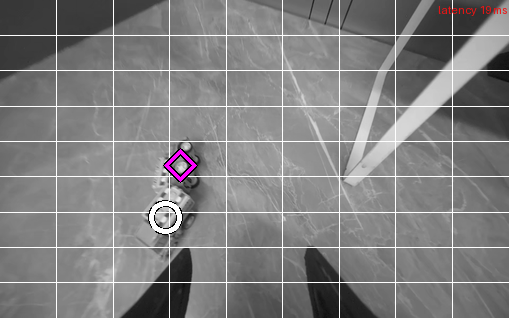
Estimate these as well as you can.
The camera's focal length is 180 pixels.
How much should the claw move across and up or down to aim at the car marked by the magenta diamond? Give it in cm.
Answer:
5.8 centimetres to the left; 0.7 centimetres up.
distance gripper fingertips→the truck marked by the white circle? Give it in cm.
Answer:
About 7.3 centimetres.
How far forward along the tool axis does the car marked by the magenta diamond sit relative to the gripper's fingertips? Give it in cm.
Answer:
About 7.7 centimetres.
